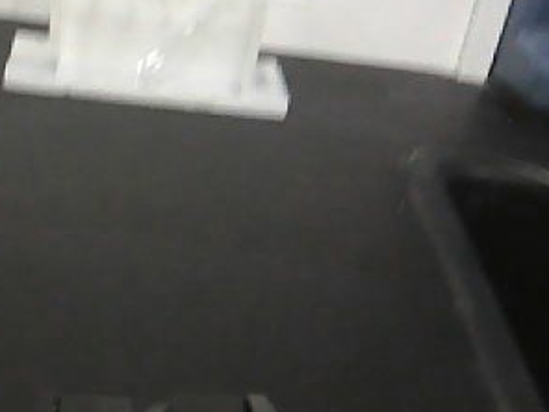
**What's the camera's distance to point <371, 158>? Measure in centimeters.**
68 cm

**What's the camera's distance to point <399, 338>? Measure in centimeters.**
49 cm

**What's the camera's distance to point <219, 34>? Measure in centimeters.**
70 cm

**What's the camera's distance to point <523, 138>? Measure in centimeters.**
76 cm

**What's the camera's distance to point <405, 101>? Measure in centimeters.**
79 cm

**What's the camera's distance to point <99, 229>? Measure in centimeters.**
53 cm

